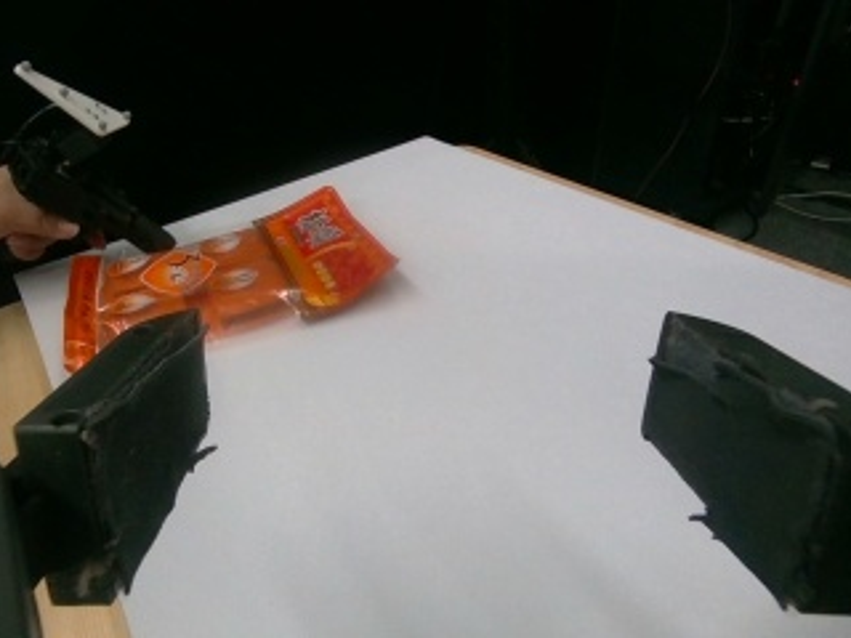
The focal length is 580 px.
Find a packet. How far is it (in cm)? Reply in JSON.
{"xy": [296, 264], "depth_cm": 48.9}
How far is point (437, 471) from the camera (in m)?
0.316
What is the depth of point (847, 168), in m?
1.867
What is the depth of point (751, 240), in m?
1.641
